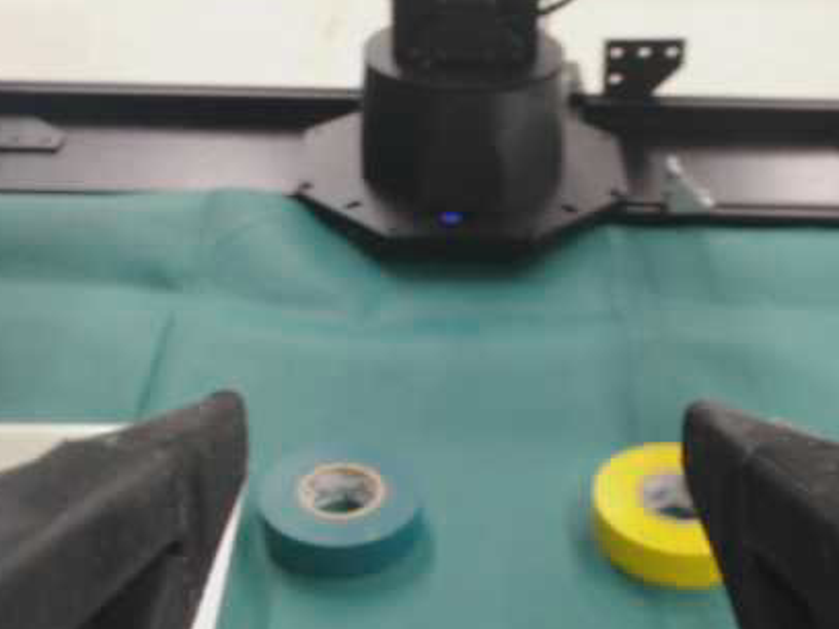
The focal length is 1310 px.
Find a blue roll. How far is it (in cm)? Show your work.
Position in the image: (340, 504)
Endpoints: (262, 510), (418, 510)
Apparent size = 418 − 262 = 156 px
Physical size ≈ 6.7 cm
Distance from the camera = focal length × physical size ÷ apparent size = 1310 × 6.7 ÷ 156 = 56.3 cm
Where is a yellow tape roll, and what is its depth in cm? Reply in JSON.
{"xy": [650, 531], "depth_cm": 55.8}
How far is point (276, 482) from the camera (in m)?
0.580
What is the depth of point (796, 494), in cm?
12.7
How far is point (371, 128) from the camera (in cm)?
78.4
